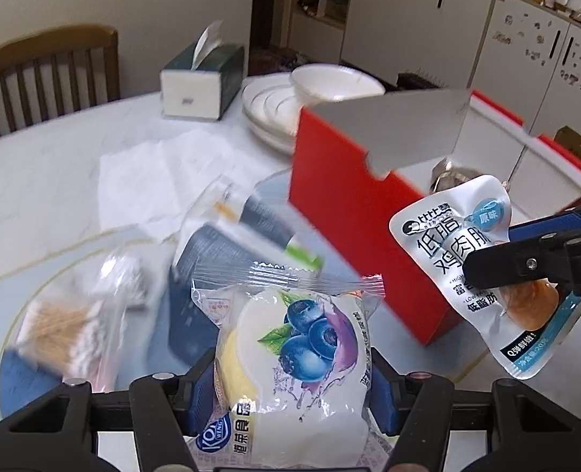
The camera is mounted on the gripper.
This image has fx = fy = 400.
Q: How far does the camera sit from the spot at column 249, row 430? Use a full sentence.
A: The spot at column 249, row 430 has a depth from the camera of 10.3 cm.
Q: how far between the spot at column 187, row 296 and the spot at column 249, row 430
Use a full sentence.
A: The actual distance between the spot at column 187, row 296 and the spot at column 249, row 430 is close to 22.2 cm.
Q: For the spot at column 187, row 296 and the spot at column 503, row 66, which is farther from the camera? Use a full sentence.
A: As for the spot at column 187, row 296 and the spot at column 503, row 66, the farther away is the spot at column 503, row 66.
